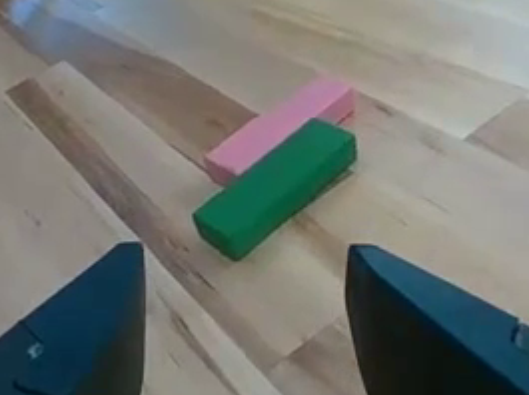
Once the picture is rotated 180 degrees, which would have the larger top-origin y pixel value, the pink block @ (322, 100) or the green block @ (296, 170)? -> the pink block
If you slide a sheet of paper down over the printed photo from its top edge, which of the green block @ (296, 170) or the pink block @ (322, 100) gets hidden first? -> the pink block
